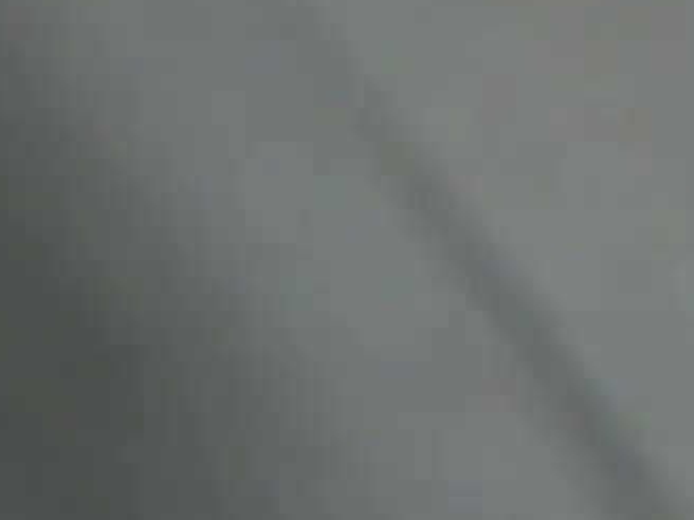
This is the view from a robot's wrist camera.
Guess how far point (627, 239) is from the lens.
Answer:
It's about 257 mm away.
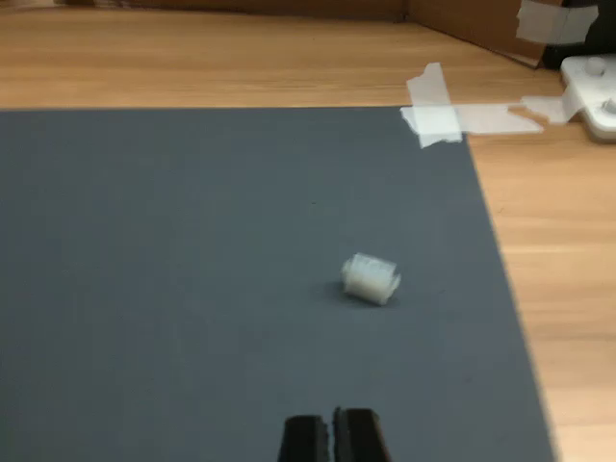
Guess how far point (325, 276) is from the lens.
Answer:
It's about 339 mm away.
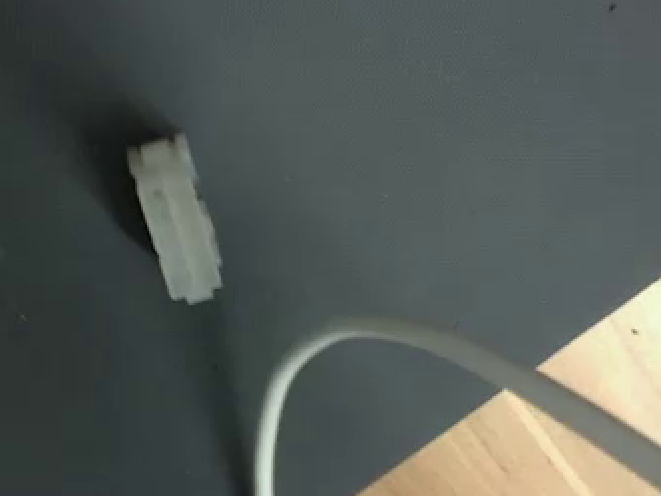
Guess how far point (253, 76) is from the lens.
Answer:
It's about 237 mm away.
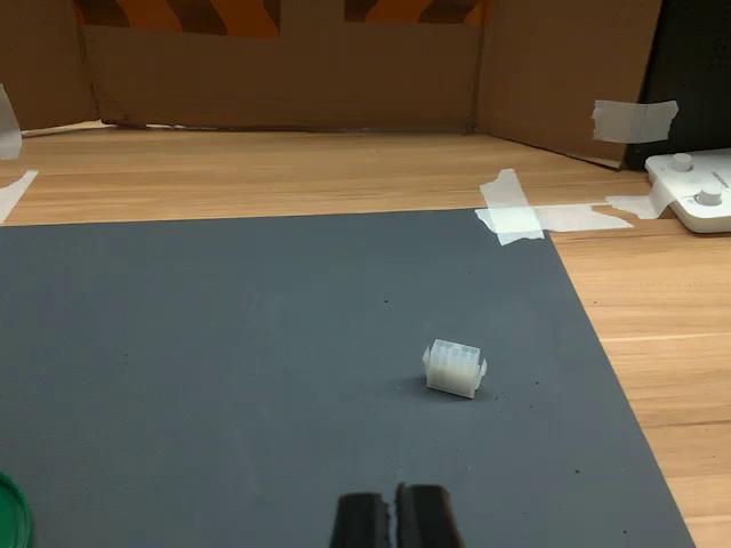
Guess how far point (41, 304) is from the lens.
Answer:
It's about 407 mm away.
